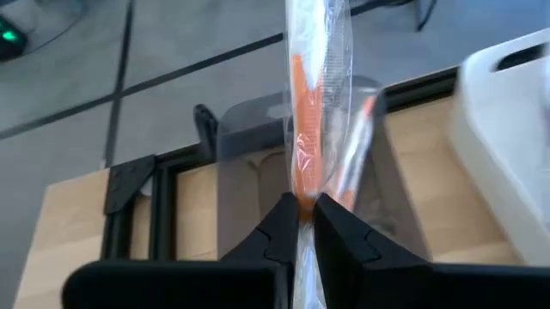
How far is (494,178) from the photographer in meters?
0.209

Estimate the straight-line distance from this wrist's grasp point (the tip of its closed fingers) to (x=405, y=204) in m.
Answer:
0.178

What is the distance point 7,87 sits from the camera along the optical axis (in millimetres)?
2174

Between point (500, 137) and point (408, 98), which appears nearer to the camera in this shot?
point (500, 137)

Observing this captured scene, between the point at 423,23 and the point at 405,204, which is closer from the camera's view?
the point at 405,204

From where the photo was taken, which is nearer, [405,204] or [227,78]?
[405,204]

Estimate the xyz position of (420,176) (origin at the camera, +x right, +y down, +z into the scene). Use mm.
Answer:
(134, 18, 259)

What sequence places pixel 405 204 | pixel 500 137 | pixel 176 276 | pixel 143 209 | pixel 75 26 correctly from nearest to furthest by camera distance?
1. pixel 176 276
2. pixel 500 137
3. pixel 405 204
4. pixel 143 209
5. pixel 75 26

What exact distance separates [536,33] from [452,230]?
16.3 centimetres

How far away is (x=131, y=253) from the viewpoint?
0.950 feet

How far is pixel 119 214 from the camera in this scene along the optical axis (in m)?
0.298

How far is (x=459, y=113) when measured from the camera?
23.3cm

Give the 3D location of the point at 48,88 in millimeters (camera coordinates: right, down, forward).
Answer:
(-1672, -501, 2009)

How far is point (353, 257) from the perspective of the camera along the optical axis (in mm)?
61

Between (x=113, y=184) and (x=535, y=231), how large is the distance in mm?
379

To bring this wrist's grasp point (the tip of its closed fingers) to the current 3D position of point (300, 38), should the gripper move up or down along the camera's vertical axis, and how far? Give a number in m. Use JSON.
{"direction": "up", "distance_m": 0.059}

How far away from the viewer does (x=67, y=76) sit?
2.017 meters

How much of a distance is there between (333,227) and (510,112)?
0.708ft

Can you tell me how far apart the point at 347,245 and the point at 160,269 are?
0.044 meters

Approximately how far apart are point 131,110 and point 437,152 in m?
1.763

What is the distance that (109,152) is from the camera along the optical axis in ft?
5.090

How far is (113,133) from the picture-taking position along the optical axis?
5.292 feet

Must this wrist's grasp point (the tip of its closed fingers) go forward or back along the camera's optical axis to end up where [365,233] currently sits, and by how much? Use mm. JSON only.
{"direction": "back", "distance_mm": 38}

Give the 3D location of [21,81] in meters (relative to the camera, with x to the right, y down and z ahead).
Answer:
(-2.006, -0.591, 2.154)

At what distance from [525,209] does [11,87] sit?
9.985 ft

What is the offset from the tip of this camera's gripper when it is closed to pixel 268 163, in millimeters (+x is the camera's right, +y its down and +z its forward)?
(-20, -12, 194)

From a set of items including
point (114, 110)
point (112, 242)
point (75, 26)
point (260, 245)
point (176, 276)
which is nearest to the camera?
point (176, 276)
